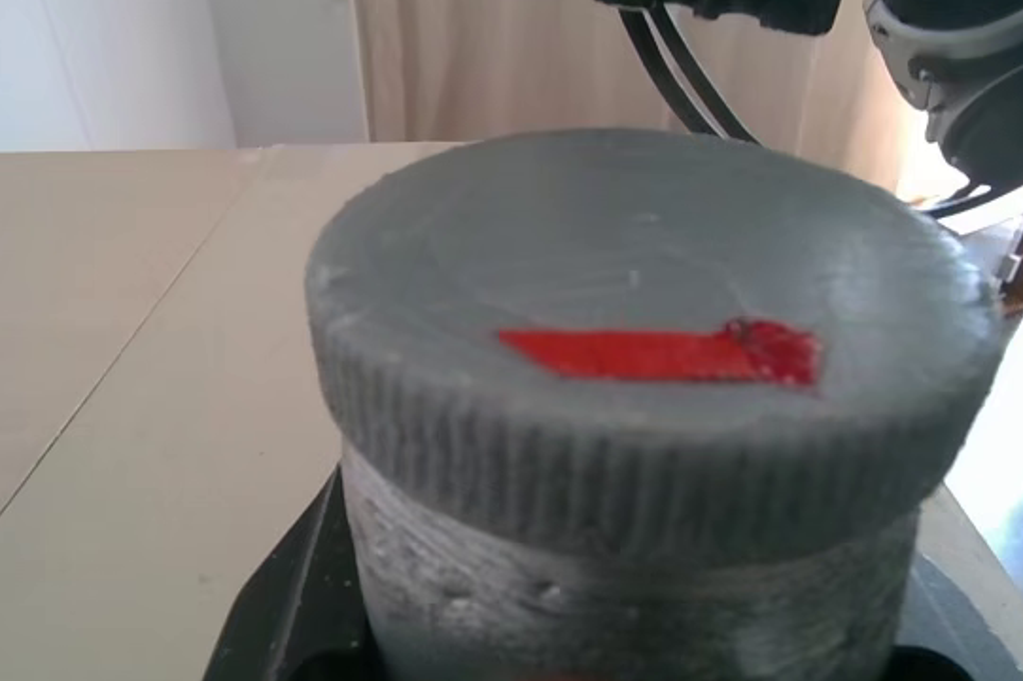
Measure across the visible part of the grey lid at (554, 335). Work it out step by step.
Actual size ≈ 5.2 cm
Endpoints: (309, 312), (992, 378)
Size in the image = sqrt((992 - 309)^2 + (378 - 312)^2) = 686 px
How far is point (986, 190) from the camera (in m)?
0.258
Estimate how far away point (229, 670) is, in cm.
5.9
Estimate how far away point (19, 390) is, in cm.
36.7
